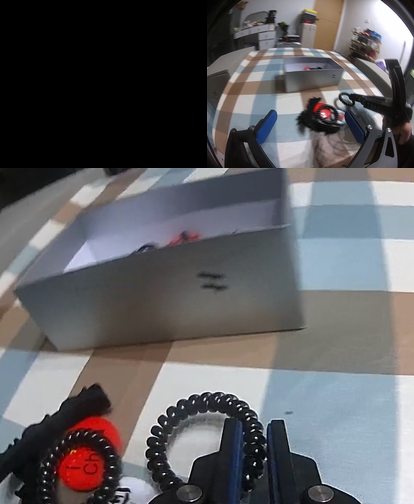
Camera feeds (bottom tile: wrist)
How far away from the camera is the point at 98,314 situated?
194mm

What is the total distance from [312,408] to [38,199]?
0.661 meters

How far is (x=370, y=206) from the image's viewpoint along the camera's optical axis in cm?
24.9

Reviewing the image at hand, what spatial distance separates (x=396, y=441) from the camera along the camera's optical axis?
11.4 cm

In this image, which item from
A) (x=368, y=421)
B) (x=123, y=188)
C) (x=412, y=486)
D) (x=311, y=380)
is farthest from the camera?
(x=123, y=188)

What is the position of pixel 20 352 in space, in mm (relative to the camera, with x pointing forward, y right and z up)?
(259, -170, -14)

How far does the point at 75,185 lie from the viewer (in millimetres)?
537

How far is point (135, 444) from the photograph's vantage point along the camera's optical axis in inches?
6.19

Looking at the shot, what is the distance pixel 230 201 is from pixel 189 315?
0.325 feet

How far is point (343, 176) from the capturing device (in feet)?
1.012

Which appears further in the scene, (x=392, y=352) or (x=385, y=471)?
(x=392, y=352)

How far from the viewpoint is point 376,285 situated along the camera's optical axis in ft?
0.590

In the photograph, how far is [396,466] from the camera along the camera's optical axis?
0.107 m

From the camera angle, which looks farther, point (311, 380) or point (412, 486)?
point (311, 380)

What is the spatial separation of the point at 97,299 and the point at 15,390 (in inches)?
4.57

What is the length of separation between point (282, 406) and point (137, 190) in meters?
0.452

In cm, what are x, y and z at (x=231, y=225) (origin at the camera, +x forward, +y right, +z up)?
(23.6, 1.7, 8.4)

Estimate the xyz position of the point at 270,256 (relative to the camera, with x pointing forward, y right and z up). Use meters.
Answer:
(0.145, 0.028, 0.037)

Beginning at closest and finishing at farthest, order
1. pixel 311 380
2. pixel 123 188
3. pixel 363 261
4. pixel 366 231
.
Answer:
pixel 311 380 < pixel 363 261 < pixel 366 231 < pixel 123 188

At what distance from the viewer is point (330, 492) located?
72 millimetres

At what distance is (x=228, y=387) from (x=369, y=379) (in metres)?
0.071

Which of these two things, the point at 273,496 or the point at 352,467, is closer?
the point at 273,496

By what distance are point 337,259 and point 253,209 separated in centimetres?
7.1
